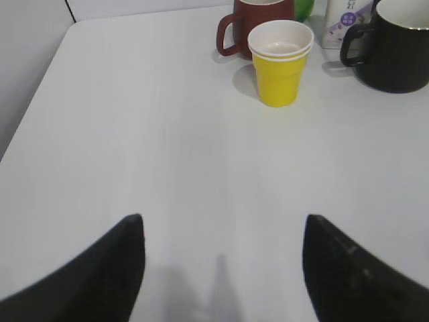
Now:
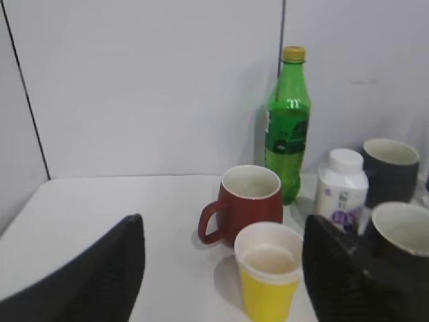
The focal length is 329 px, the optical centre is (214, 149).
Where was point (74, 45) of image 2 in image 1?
out of view
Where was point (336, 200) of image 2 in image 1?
[345, 1]
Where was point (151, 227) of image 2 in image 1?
[174, 51]
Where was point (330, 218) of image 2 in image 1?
[338, 21]
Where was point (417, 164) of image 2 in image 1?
out of view
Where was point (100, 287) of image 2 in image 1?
on the gripper
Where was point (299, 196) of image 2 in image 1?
[312, 14]
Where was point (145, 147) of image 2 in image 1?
out of view
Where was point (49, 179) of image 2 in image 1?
[75, 22]
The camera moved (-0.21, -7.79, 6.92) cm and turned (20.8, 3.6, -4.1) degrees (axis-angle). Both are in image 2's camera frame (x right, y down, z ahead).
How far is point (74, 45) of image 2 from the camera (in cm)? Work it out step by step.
Match in image 1: out of view, so can't triangulate
Depth: about 50.9 cm
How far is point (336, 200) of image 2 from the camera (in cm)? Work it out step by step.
Match in image 1: (345, 1)
Lens distortion: small
With the camera's turn undone = (345, 1) rotated by (-20.8, -3.6, 4.1) degrees = (317, 139)
Parallax in y = 139 - 200 = -61 px
Pixels from centre = 139 - 149 = -10 px
Depth = (focal length * move down - pixels from centre * move ahead) / parallax = (329 * (-7.79) - (-10) * 6.92) / (-61) = (-2562.91 - (-69.2)) / (-61) = -2493.71 / (-61) = 40.9 cm
